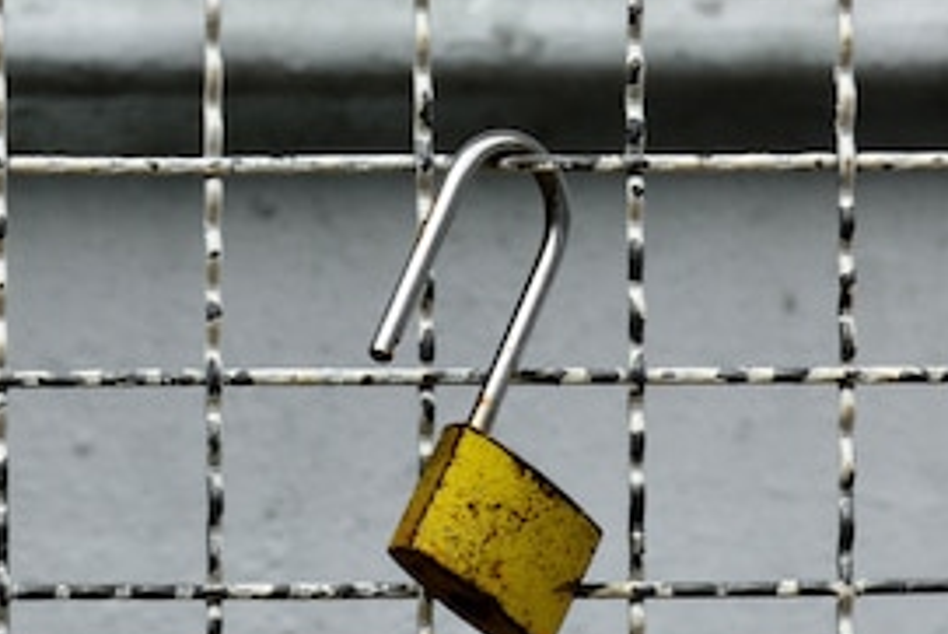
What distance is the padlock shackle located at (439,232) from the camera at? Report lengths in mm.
690 millimetres.
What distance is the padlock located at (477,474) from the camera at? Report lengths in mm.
687 millimetres.
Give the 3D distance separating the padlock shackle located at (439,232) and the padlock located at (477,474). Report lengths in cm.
About 3.7 centimetres apart.
